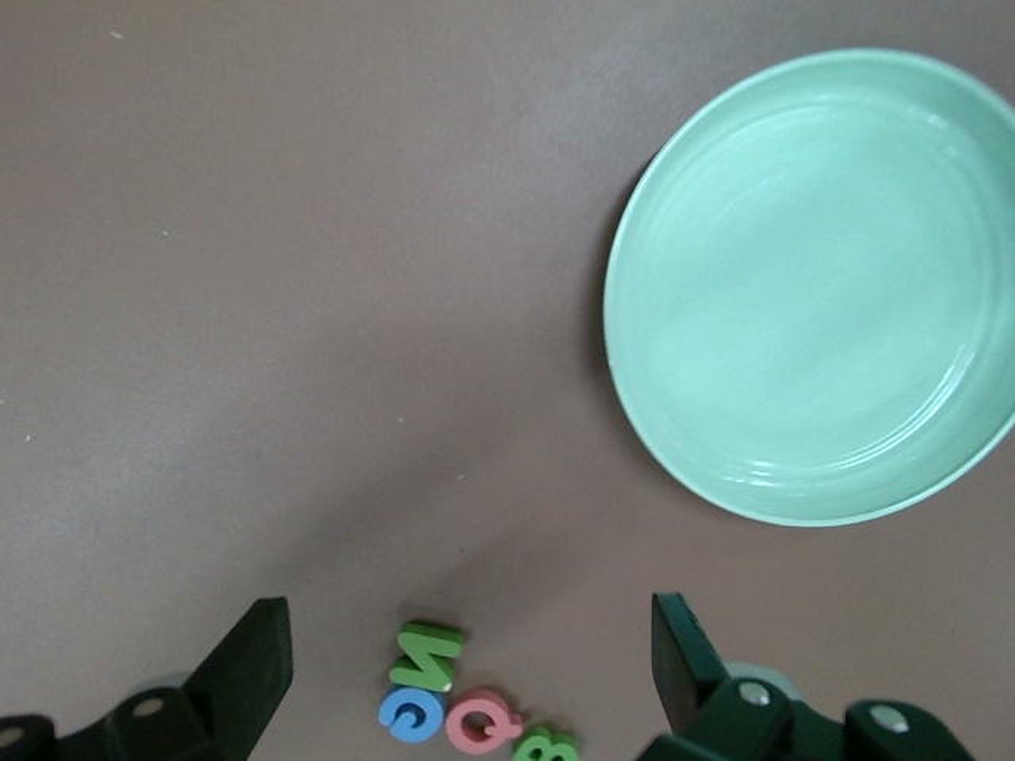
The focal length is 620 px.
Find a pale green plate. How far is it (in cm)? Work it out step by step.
Pixel: (817, 287)
Opposite edges: (808, 56), (808, 527)
Apparent span = 527 - 56 = 471 px
Physical span ≈ 19.7 cm
Depth = focal length · physical span / apparent span = 620 · 19.7 / 471 = 25.9 cm
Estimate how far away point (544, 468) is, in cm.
29.4
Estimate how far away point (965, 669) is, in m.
0.319
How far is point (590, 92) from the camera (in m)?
0.263
